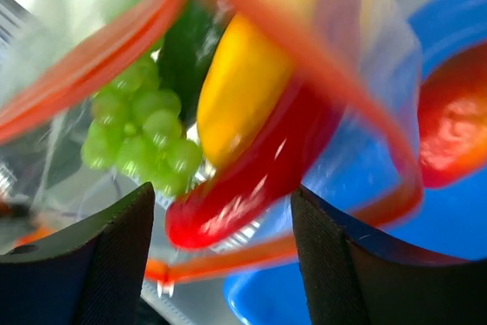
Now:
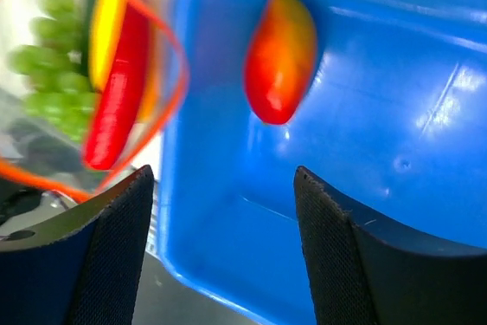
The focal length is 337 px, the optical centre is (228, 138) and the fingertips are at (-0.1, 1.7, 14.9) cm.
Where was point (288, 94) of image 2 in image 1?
[465, 163]
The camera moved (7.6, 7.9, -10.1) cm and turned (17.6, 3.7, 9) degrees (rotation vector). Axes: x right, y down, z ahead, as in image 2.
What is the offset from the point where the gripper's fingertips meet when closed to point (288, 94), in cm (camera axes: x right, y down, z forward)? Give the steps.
Match in image 1: (465, 163)
Lens distortion: small
Corrected for the turn = (465, 163) rotated by (-17.6, -3.7, -9) degrees = (455, 231)
Parallax in x = 455 − 288 = 167 px
Pixels from centre = 455 − 228 = 227 px
Depth = (focal length × move right − pixels from centre × move ahead) ÷ parallax = (337 × 7.6 − 227 × (-10.1)) ÷ 167 = (2561.2 − (-2292.7)) ÷ 167 = 4853.9 ÷ 167 = 29.1 cm
Right of the camera = (x − centre x) × depth ÷ focal length = (288 − 228) × 29.1 ÷ 337 = 5.2 cm
Down from the camera = (y − centre y) × depth ÷ focal length = (94 − 138) × 29.1 ÷ 337 = -3.8 cm
Offset = (right, down, depth) − fingertips = (5.2, -3.8, 29.1) − (-0.1, 1.7, 14.9) = (5.3, -5.5, 14.2) cm
Between the fingers? no
